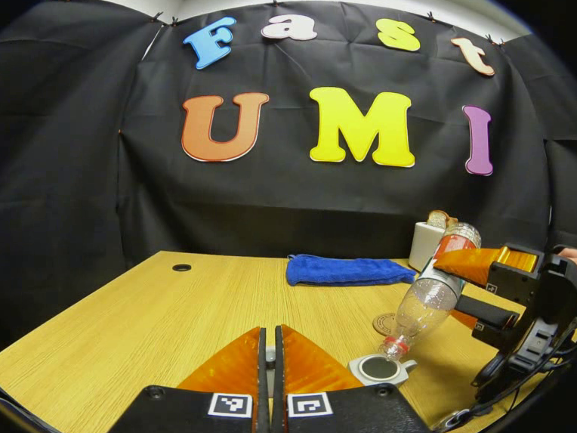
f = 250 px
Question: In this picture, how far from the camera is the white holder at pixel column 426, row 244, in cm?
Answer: 60.8cm

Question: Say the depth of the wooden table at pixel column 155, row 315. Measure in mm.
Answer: 337mm

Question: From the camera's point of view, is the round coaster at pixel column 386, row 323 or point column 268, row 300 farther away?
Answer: point column 268, row 300

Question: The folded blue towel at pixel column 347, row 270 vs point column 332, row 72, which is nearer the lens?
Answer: the folded blue towel at pixel column 347, row 270

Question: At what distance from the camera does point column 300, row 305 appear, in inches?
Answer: 17.4in

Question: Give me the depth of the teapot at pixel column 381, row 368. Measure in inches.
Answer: 7.2in

